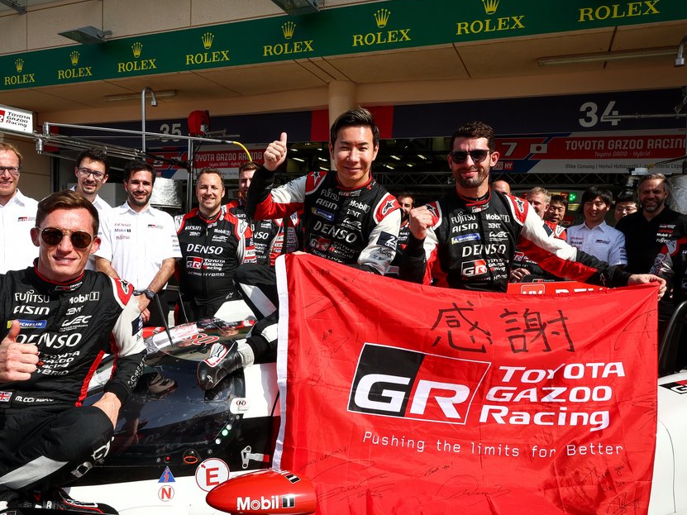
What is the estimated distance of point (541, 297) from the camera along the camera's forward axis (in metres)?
2.42

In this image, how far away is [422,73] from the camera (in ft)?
31.6

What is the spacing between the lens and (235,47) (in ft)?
30.6

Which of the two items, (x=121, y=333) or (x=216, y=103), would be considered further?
(x=216, y=103)

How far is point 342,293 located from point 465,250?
1310 millimetres

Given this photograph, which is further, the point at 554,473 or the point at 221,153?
the point at 221,153

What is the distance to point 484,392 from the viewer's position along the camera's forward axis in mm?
2218

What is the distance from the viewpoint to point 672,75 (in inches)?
343

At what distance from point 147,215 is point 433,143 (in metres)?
7.81

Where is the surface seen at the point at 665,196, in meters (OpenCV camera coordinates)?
(3.25, -0.61, 5.77)

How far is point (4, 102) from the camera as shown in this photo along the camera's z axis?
12.9 metres

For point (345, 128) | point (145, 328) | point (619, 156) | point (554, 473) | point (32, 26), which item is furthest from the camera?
point (32, 26)

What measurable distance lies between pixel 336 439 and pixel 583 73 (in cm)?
886

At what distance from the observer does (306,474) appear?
6.61ft

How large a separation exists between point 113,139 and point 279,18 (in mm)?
6071

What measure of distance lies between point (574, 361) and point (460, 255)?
1116 mm

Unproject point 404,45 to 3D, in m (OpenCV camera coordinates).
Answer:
(0.90, -3.15, 8.30)

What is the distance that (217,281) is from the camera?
16.4 ft

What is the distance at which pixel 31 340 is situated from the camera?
211 centimetres

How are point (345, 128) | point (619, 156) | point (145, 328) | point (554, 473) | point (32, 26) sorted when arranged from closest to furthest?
point (554, 473), point (345, 128), point (145, 328), point (619, 156), point (32, 26)

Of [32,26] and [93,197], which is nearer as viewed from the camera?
[93,197]

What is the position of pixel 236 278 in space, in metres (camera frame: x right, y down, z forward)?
(-0.64, 0.12, 3.23)

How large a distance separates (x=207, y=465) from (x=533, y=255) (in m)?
2.39
